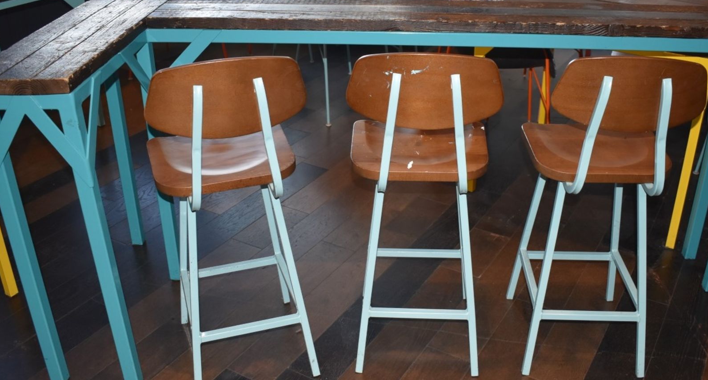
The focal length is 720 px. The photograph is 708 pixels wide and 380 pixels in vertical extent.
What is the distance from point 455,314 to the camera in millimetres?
2079

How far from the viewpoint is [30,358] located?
223 cm

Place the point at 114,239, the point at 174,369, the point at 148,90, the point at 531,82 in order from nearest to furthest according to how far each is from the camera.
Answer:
1. the point at 148,90
2. the point at 174,369
3. the point at 114,239
4. the point at 531,82

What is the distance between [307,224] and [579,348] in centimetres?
119

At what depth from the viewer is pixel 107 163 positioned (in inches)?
137

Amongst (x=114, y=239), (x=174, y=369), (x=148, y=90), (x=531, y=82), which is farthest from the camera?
(x=531, y=82)

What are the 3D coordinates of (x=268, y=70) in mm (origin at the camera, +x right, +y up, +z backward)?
(-212, 296, -1812)

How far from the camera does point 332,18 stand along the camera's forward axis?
211cm

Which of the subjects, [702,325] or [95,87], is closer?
[95,87]

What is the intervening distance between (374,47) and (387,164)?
136 inches

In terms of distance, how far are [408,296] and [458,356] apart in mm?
338

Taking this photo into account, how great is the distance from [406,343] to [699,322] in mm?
971

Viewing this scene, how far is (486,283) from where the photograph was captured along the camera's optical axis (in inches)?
100

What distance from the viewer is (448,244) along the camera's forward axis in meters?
2.80

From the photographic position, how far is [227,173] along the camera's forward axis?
1933 millimetres

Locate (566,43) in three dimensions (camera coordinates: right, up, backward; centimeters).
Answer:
(62, 43, -210)

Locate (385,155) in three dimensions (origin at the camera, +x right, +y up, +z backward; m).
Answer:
(0.08, 0.09, -1.86)

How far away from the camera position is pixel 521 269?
260 centimetres

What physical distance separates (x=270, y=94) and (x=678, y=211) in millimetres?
1666

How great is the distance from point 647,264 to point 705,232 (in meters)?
0.36

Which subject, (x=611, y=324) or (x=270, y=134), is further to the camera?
(x=611, y=324)

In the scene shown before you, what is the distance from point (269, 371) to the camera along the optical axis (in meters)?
2.16

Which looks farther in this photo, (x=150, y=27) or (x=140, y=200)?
(x=140, y=200)
